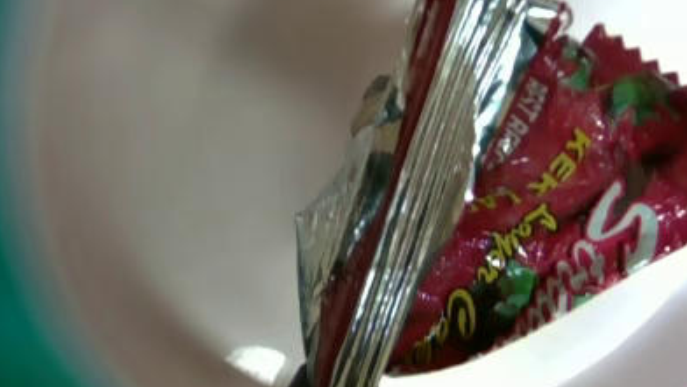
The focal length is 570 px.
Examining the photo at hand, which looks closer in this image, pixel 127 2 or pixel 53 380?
pixel 127 2

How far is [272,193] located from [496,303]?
0.065 metres

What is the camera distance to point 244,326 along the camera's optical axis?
14.8cm

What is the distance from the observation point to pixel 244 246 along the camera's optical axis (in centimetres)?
14.0

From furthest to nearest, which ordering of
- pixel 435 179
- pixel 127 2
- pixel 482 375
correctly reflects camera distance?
pixel 482 375, pixel 127 2, pixel 435 179

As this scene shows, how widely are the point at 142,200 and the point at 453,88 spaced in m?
0.087

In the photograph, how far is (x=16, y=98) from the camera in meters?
0.122

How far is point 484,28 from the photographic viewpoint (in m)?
0.071

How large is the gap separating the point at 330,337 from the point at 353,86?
7.0cm

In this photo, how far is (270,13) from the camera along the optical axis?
12.3cm

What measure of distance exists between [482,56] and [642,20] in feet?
0.287

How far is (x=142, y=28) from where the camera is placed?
0.120m

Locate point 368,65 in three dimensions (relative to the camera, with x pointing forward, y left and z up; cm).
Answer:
(13.0, -0.6, 2.9)

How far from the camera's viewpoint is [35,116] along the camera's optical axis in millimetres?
124

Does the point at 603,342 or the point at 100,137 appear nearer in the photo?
the point at 100,137

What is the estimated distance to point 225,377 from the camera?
0.491ft

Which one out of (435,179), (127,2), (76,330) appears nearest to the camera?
(435,179)

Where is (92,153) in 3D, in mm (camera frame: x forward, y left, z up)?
(128, 57, 9)

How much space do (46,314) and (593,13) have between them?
5.95 inches

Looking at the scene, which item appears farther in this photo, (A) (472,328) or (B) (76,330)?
(B) (76,330)

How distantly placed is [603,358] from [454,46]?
0.432 ft

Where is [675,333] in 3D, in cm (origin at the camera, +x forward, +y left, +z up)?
(16.2, -9.4, -4.0)

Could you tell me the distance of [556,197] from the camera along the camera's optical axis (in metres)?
0.087
